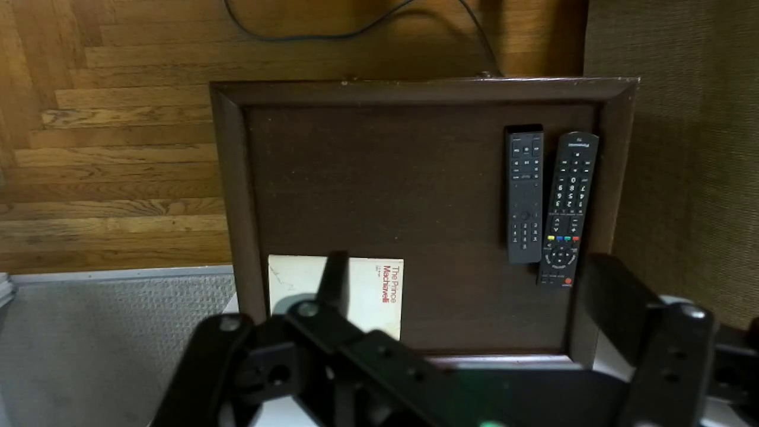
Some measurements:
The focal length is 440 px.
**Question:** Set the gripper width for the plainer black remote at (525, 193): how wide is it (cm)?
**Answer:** about 4.6 centimetres

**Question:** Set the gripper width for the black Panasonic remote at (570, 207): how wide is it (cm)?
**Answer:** about 5.0 centimetres

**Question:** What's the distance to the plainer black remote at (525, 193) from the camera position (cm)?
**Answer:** about 55.5 centimetres

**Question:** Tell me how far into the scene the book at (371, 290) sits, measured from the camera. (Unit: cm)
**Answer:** about 62.2 centimetres

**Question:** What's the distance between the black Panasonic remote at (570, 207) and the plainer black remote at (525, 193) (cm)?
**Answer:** about 6.1 centimetres

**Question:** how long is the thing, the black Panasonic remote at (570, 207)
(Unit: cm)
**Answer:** about 20.4 centimetres

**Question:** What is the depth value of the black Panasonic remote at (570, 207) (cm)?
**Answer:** about 55.6 centimetres

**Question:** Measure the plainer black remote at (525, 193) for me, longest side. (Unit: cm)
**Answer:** about 18.1 centimetres

